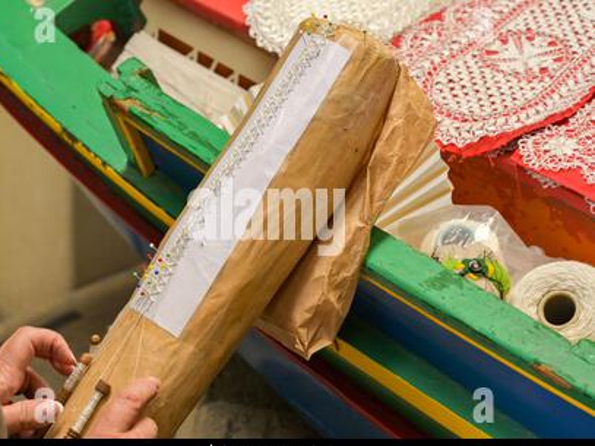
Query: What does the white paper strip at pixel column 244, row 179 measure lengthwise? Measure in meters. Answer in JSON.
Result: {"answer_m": 0.36}
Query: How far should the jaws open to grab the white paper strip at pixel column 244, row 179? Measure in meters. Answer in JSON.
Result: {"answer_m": 0.06}
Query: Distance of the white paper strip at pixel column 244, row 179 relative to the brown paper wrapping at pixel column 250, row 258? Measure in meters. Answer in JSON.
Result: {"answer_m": 0.09}
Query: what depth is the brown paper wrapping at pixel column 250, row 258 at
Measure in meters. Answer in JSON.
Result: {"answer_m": 1.56}
